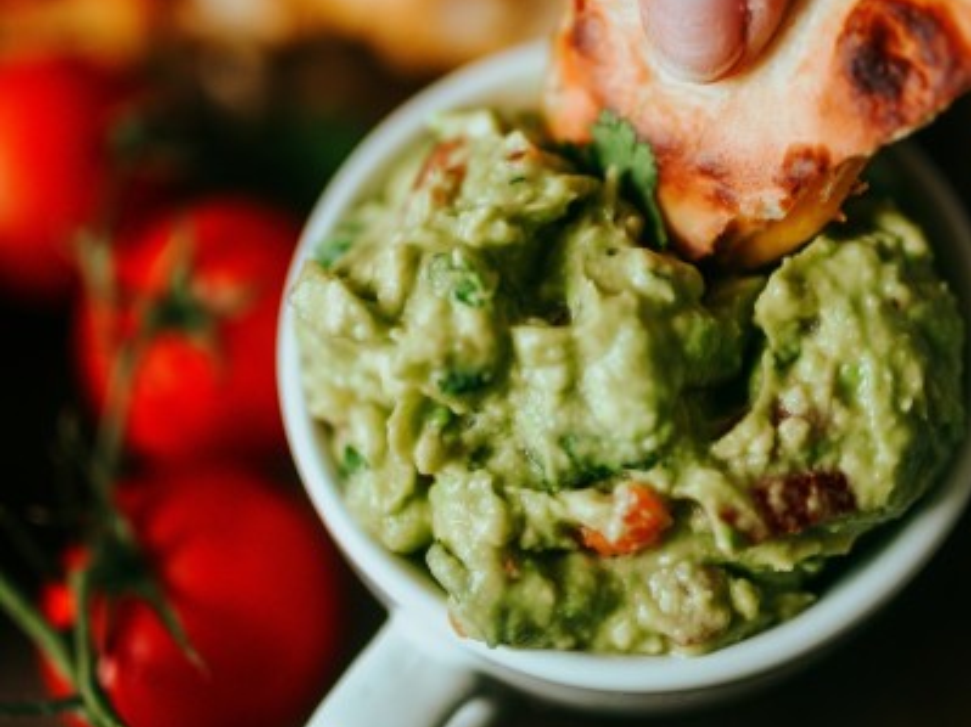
- deeper object, the mug rim @ <668, 669> vs the red cherry tomato @ <220, 613>: The red cherry tomato
- true width of the mug rim @ <668, 669>: 85mm
- max dimension of the green avocado dip @ <619, 397>: 76mm
- the white ceramic mug @ <470, 679> depth: 332mm
